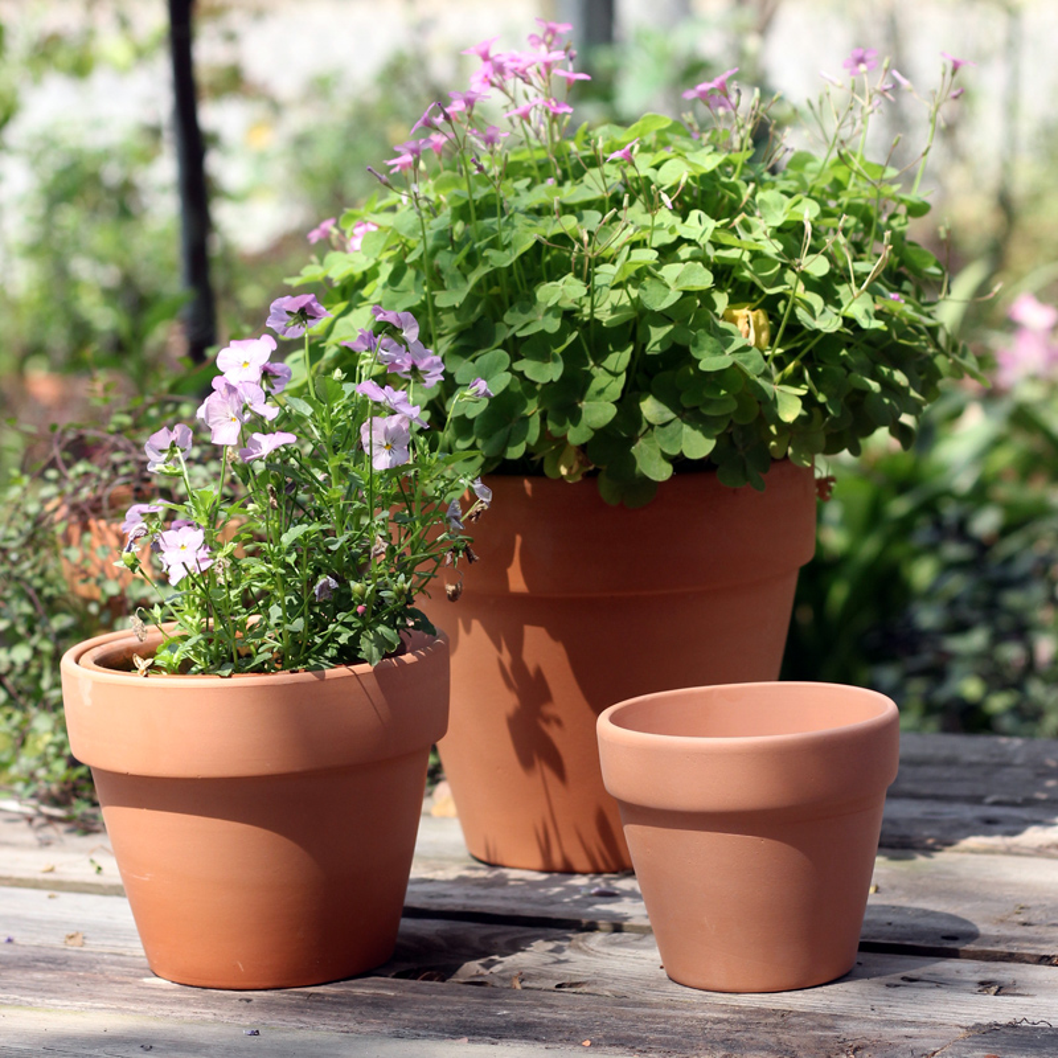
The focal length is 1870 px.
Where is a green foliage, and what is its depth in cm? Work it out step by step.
Position in the image: (656, 300)
Edge pixels: (307, 269), (942, 327)
Size in pixels = √((942 - 307)² + (327 - 269)²) = 638 px
Physical size ≈ 26.9 cm
Depth = focal length × physical size / size in pixels = 1870 × 26.9 / 638 = 78.8 cm
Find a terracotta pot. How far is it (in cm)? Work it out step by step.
Position in the image: (603, 642)
Edge pixels: (460, 820), (778, 463)
Size in pixels = √((778 - 460)² + (820 - 463)²) = 478 px
Physical size ≈ 20.6 cm
Depth = focal length × physical size / size in pixels = 1870 × 20.6 / 478 = 80.6 cm
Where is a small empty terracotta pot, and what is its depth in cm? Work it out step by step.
Position in the image: (754, 825)
Edge pixels: (743, 685), (765, 989)
Size in pixels = √((765 - 743)² + (989 - 685)²) = 305 px
Physical size ≈ 11.2 cm
Depth = focal length × physical size / size in pixels = 1870 × 11.2 / 305 = 68.7 cm
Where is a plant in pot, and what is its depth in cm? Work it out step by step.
Position in the image: (639, 393)
Edge pixels: (540, 862), (705, 82)
Size in pixels = √((705 - 540)² + (862 - 82)²) = 797 px
Physical size ≈ 34.1 cm
Depth = focal length × physical size / size in pixels = 1870 × 34.1 / 797 = 80.0 cm
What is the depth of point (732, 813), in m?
0.675
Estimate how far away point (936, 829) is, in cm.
87.5
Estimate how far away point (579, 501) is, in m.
0.793
